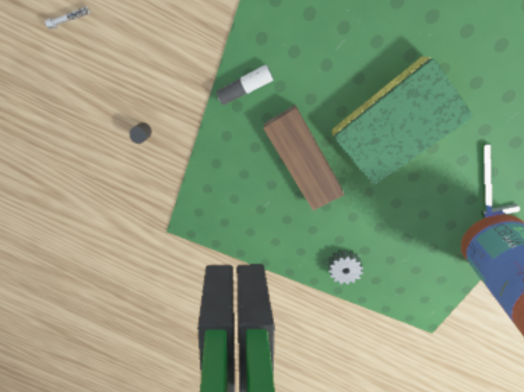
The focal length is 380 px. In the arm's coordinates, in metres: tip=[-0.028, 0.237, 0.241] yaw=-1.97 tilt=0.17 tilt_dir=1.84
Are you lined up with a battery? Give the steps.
Battery: at (245, 85)
Spot straight below the gripper: (271, 112)
Offset right in the image: about -0.023 m
Offset up in the image: about 0.025 m
Image right, in the arm's axes = (cos(yaw), sin(yaw)) = (cos(-1.97), sin(-1.97)) = (-0.389, -0.921)
Image up, in the arm's axes = (-sin(yaw), cos(yaw)) = (0.921, -0.389)
Move = offset right * image right + offset up * image up = -0.023 * (-0.389, -0.921) + 0.025 * (0.921, -0.389) = (0.032, 0.011) m
Goal = tip + move = (-0.028, 0.237) + (0.032, 0.011) = (0.004, 0.248) m
Distance to move = sqrt(0.032^2 + 0.011^2) = 0.034 m
Lined up (within 0.02 m)? 0.034 >= 0.02, so no
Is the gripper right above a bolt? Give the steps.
Bolt: at (66, 17)
Spot straight below the gripper: (271, 112)
Offset right in the image: about -0.183 m
Offset up in the image: about 0.081 m
Image right, in the arm's axes = (cos(yaw), sin(yaw)) = (cos(-1.97), sin(-1.97)) = (-0.389, -0.921)
Image up, in the arm's axes = (-sin(yaw), cos(yaw)) = (0.921, -0.389)
Move = offset right * image right + offset up * image up = -0.183 * (-0.389, -0.921) + 0.081 * (0.921, -0.389) = (0.146, 0.137) m
Goal = tip + move = (-0.028, 0.237) + (0.146, 0.137) = (0.118, 0.374) m
Distance to move = sqrt(0.146^2 + 0.137^2) = 0.200 m
Lined up (within 0.02 m)? 0.200 >= 0.02, so no
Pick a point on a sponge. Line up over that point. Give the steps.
Sponge: at (401, 120)
Spot straight below the gripper: (271, 112)
Offset right in the image: about 0.108 m
Offset up in the image: about -0.002 m
Image right, in the arm's axes = (cos(yaw), sin(yaw)) = (cos(-1.97), sin(-1.97)) = (-0.389, -0.921)
Image up, in the arm's axes = (-sin(yaw), cos(yaw)) = (0.921, -0.389)
Move = offset right * image right + offset up * image up = 0.108 * (-0.389, -0.921) + (-0.002) * (0.921, -0.389) = (-0.044, -0.099) m
Goal = tip + move = (-0.028, 0.237) + (-0.044, -0.099) = (-0.072, 0.138) m
Distance to move = sqrt((-0.044)^2 + (-0.099)^2) = 0.108 m
Lined up before the move (within 0.02 m)? 0.108 >= 0.02, so no
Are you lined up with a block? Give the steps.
Block: at (303, 158)
Spot straight below the gripper: (271, 112)
Offset right in the image: about 0.031 m
Offset up in the image: about -0.038 m
Image right, in the arm's axes = (cos(yaw), sin(yaw)) = (cos(-1.97), sin(-1.97)) = (-0.389, -0.921)
Image up, in the arm's axes = (-sin(yaw), cos(yaw)) = (0.921, -0.389)
Move = offset right * image right + offset up * image up = 0.031 * (-0.389, -0.921) + (-0.038) * (0.921, -0.389) = (-0.047, -0.014) m
Goal = tip + move = (-0.028, 0.237) + (-0.047, -0.014) = (-0.075, 0.223) m
Distance to move = sqrt((-0.047)^2 + (-0.014)^2) = 0.049 m
Lined up (within 0.02 m)? 0.049 >= 0.02, so no
